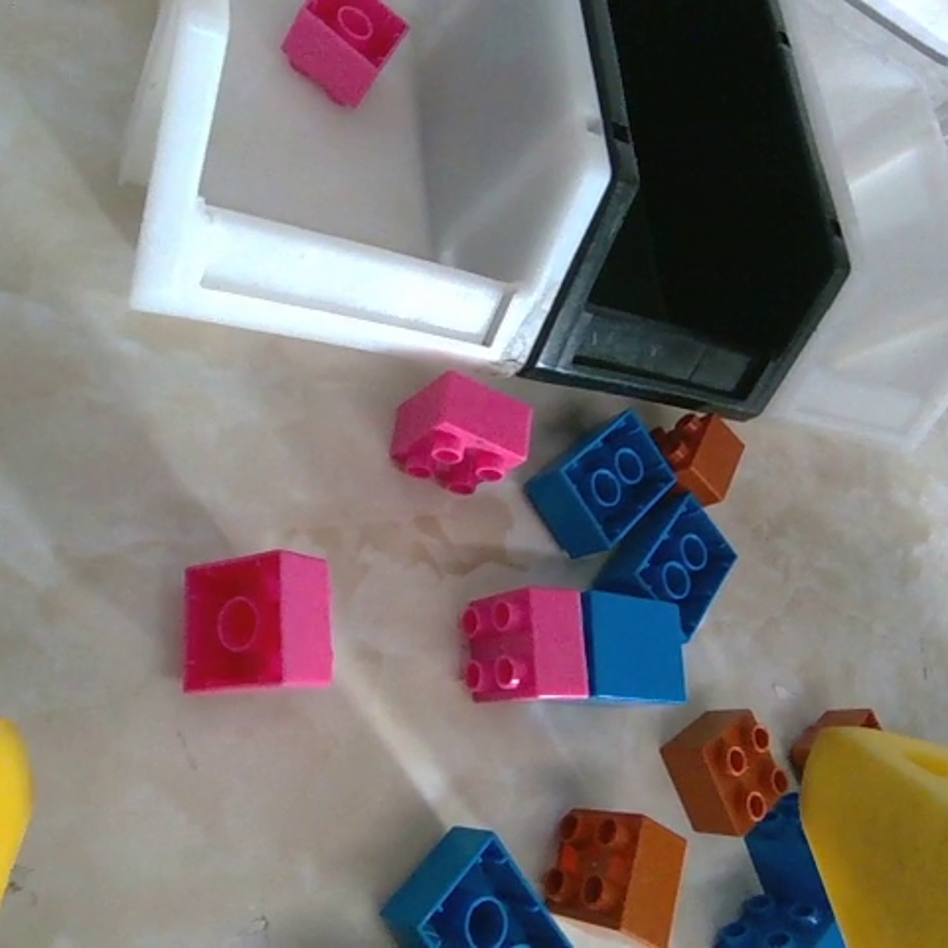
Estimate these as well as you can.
If the pink lego seen at (257, 611) were pulled directly toward the pink brick seen at (465, 433), would it move to the right or left in the image? -> right
If we keep only the pixel columns to the right of the pink lego seen at (257, 611)'s center, is the pink brick seen at (465, 433)'s center kept? -> yes
